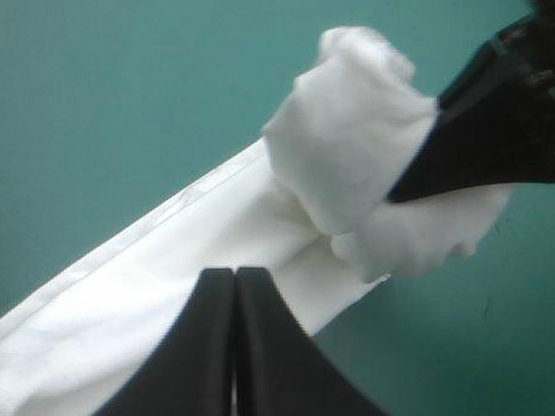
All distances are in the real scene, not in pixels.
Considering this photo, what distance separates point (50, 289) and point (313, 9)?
0.315 meters

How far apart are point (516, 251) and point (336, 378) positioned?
1.503ft

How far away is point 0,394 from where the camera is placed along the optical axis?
34.1 centimetres

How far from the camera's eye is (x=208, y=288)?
0.105 meters

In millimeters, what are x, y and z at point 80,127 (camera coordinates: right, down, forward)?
(-142, -58, 418)

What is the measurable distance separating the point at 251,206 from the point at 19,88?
0.615 ft

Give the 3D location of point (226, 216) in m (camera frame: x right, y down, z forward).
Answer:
(-0.035, 0.006, 0.407)

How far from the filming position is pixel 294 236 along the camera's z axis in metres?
0.411

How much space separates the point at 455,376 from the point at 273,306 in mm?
390

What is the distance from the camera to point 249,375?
0.285 ft

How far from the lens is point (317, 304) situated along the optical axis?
430mm

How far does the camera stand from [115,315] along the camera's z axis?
37.6 centimetres

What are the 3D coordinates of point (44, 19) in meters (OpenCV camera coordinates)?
(-0.177, -0.142, 0.432)

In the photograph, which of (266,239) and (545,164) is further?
(266,239)

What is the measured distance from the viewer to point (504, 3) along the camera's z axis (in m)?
0.578

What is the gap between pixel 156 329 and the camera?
1.247ft

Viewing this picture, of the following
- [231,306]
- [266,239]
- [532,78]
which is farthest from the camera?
[266,239]

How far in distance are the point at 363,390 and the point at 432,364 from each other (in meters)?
0.057

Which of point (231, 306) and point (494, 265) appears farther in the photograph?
point (494, 265)

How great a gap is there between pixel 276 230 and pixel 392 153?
16.7cm

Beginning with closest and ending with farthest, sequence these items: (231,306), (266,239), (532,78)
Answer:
(231,306)
(532,78)
(266,239)

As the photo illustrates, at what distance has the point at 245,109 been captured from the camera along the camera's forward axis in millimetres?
463

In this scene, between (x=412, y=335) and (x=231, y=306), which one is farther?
(x=412, y=335)
